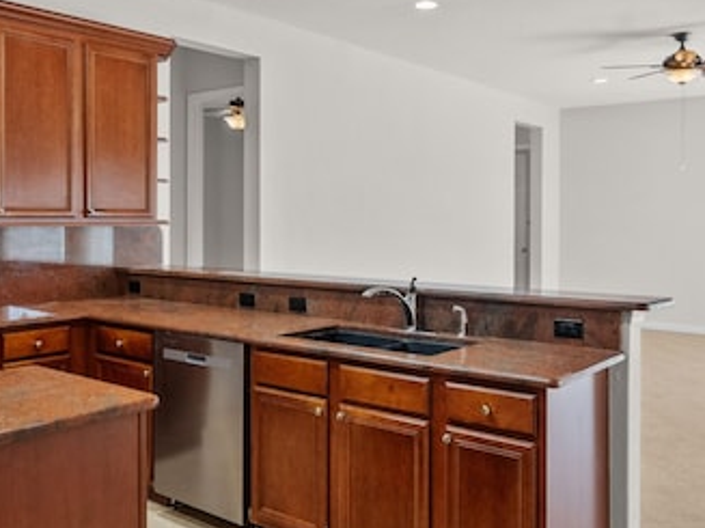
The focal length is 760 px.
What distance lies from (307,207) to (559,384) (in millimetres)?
3625

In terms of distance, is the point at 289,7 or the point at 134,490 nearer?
the point at 134,490

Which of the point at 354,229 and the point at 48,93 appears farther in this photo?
the point at 354,229

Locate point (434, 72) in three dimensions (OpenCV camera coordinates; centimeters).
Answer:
(75, -184, 746)

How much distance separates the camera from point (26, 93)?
358 cm

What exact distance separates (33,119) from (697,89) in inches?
304

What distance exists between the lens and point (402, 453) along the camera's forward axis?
2.71 m

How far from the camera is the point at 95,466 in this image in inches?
69.4

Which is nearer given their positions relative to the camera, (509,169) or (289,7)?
(289,7)

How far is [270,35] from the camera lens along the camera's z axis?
5461 millimetres

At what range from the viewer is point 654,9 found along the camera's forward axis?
5649mm

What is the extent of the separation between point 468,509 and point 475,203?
18.9ft

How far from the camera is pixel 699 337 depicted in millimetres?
9510

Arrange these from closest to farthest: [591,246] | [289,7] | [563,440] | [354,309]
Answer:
1. [563,440]
2. [354,309]
3. [289,7]
4. [591,246]

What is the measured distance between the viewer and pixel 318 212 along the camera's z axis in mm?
5927

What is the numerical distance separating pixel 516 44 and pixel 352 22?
160 centimetres

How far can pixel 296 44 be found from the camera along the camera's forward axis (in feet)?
18.8

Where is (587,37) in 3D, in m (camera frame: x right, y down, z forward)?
(1.84, -1.82, 6.45)

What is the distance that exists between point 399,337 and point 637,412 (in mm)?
913

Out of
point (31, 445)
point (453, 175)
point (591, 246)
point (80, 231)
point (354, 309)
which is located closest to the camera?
point (31, 445)

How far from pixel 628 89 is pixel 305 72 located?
15.1 ft

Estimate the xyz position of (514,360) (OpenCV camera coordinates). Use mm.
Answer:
(534, 329, 2710)

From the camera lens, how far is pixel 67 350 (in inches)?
140
